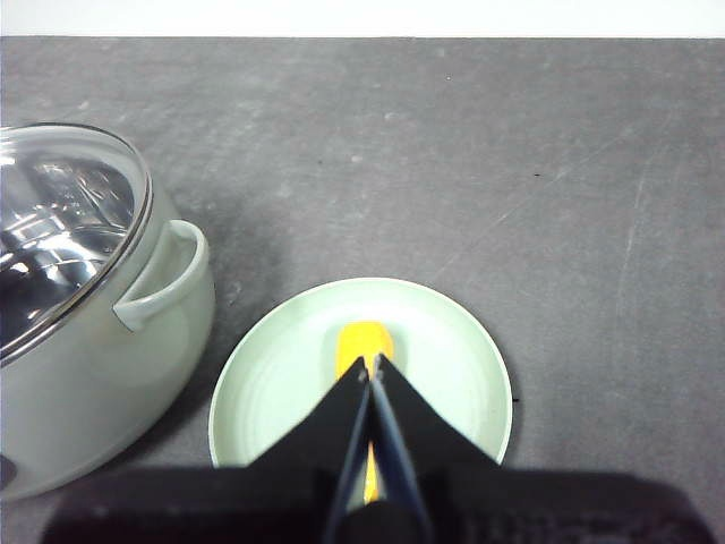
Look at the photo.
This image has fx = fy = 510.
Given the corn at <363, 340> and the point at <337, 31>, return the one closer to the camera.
The corn at <363, 340>.
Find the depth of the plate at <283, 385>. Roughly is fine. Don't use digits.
Thirty-seven centimetres.
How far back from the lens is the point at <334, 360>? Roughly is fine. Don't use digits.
Thirty-eight centimetres.
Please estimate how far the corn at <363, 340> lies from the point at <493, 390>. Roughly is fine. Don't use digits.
Nine centimetres.
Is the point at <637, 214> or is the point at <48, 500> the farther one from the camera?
The point at <637, 214>.
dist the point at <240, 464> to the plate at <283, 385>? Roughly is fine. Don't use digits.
Seven centimetres.
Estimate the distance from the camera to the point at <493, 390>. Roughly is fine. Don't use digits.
Thirty-four centimetres.
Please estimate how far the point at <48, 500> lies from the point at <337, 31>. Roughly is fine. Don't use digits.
Sixty-six centimetres.
